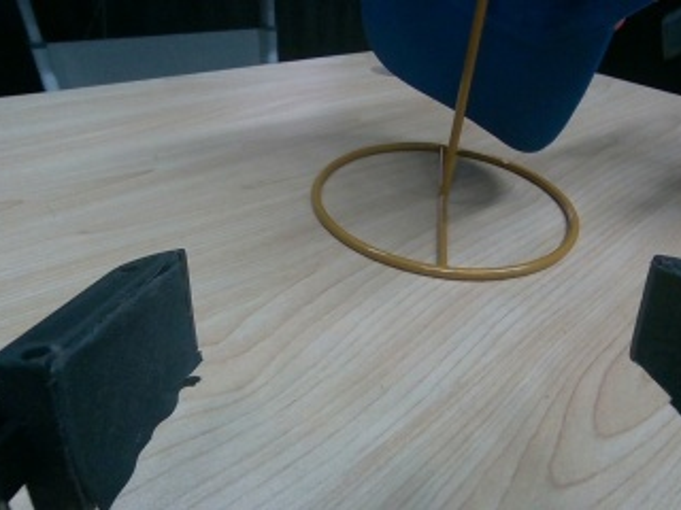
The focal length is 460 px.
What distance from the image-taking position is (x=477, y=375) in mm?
173

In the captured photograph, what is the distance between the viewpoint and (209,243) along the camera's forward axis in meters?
0.239

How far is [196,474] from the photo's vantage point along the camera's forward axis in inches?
5.53

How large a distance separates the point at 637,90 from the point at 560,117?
1.271ft

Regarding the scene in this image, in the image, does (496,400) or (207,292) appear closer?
(496,400)

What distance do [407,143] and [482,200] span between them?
0.088 m

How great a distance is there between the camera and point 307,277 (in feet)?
0.716

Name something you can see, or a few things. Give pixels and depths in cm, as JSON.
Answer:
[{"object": "cap stand", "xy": [445, 213], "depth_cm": 26.2}]

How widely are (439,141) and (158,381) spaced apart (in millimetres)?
325

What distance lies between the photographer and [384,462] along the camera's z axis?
14.4cm

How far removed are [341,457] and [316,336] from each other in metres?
0.053

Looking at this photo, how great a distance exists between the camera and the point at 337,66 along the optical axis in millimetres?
540

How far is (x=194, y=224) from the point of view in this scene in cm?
25.3

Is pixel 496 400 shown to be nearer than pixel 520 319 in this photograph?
Yes

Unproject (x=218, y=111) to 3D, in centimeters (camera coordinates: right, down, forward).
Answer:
(-10.2, -12.1, 39.7)

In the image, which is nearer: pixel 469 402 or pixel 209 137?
pixel 469 402

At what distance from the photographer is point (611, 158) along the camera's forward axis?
35.2cm

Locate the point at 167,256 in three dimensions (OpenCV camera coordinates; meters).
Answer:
(-0.032, 0.000, 0.087)
